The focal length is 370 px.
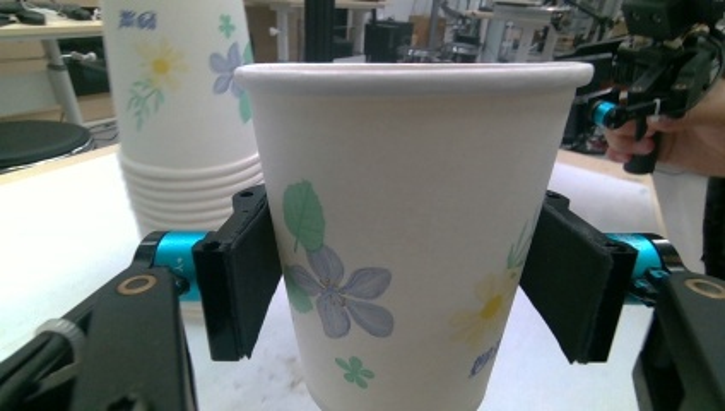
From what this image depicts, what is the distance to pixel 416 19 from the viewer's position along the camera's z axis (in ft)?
14.859

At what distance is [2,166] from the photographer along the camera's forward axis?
2.691 ft

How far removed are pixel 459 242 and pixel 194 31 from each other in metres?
0.135

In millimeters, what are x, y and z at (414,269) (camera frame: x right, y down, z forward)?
(9, 11, 63)

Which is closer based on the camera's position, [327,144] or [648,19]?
[327,144]

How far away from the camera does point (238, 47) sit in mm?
159

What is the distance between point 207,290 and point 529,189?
61mm

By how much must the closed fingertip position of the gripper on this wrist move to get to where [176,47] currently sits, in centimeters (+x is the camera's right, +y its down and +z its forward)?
(-8.1, -6.8, 2.8)

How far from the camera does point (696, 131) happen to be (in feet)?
0.926

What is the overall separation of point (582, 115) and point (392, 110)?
251mm

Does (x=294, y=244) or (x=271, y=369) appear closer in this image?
(x=294, y=244)

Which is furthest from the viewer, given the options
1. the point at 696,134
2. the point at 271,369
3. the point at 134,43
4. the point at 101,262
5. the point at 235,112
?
the point at 696,134

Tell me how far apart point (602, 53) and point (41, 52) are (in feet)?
6.512

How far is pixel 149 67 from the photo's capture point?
0.469ft

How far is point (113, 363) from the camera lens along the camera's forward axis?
1.90 inches

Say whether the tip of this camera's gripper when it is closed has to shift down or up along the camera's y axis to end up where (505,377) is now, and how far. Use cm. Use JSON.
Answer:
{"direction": "down", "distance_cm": 8.3}

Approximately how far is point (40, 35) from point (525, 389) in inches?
59.66

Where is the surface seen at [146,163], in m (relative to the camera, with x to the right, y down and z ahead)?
(-0.095, -0.018, 0.161)

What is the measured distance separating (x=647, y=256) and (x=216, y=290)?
8.3 cm

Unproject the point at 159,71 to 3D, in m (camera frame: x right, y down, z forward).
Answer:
(-0.079, -0.052, 0.144)

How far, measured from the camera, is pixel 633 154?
31.8cm

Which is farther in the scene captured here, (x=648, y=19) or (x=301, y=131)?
(x=648, y=19)

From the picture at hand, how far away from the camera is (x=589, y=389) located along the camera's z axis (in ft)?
0.627

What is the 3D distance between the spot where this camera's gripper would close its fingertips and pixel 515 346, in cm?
14.5

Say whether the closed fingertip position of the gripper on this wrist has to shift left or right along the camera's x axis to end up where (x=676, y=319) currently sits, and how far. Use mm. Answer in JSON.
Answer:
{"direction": "right", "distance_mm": 38}

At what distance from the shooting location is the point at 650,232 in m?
0.334

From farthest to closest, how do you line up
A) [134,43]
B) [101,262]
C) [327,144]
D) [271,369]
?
[101,262] → [271,369] → [134,43] → [327,144]
